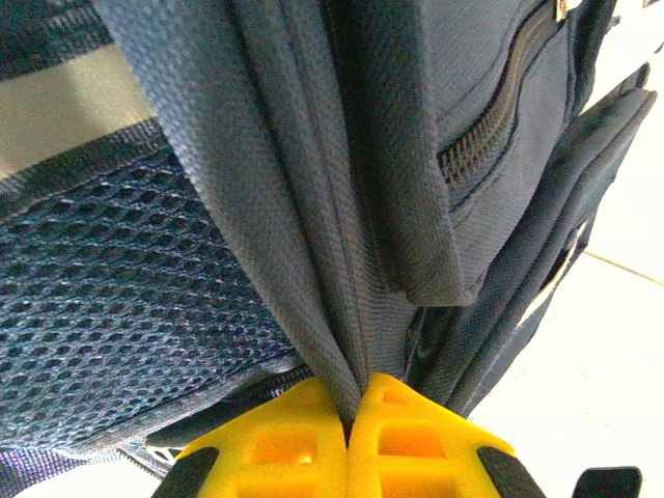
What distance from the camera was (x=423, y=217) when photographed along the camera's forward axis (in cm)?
8.5

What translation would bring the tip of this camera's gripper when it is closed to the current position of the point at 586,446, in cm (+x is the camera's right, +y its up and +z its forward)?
(36.3, -25.3, 49.4)

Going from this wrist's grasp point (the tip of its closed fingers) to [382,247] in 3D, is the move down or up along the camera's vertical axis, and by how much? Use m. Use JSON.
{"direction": "up", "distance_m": 0.035}

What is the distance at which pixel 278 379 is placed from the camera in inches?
4.75

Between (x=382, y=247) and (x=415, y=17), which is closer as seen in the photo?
(x=415, y=17)

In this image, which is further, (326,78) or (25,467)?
(25,467)

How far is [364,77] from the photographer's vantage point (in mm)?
72

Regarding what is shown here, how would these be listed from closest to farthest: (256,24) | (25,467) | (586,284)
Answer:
1. (256,24)
2. (25,467)
3. (586,284)

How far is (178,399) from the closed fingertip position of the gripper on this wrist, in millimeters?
52

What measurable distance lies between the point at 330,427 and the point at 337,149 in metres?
0.047

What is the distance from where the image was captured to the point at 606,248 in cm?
70.1

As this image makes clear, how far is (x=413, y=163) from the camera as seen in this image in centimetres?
7.9

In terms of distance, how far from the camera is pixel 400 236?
88mm

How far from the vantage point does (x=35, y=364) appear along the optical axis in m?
0.093

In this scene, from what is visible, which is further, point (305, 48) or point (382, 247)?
point (382, 247)

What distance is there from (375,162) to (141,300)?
6.2cm

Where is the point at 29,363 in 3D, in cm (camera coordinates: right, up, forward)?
(-7.1, -2.6, 9.3)

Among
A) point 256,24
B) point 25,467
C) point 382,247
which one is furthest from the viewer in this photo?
point 25,467

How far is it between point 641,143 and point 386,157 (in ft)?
1.853

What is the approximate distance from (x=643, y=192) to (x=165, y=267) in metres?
0.654

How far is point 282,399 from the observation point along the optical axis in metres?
0.078

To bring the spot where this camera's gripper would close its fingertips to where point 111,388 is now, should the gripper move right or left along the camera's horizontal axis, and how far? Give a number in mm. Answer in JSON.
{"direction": "left", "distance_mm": 60}

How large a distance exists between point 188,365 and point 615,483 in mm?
148

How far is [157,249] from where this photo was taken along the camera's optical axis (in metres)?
0.089

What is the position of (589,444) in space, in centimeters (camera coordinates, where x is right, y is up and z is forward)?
(36.9, -28.4, 58.7)

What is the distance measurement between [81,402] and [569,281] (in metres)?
0.791

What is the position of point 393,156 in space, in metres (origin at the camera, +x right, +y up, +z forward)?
(0.011, 0.018, 0.078)
